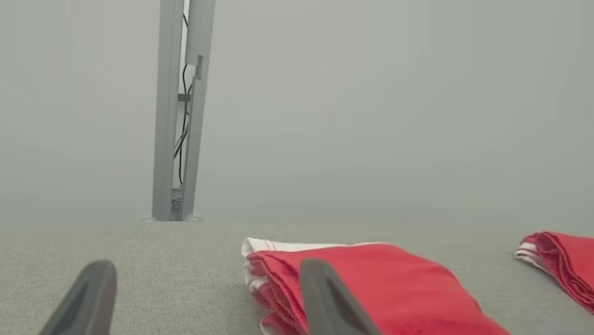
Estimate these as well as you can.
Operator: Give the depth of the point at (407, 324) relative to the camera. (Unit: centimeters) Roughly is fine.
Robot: around 25cm
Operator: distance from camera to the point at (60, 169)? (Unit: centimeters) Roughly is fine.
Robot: around 67cm
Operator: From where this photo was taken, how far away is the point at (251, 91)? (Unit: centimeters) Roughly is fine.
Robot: around 75cm
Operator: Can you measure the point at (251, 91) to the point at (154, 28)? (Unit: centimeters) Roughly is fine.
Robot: around 17cm
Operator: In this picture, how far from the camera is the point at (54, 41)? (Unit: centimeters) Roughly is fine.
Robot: around 62cm
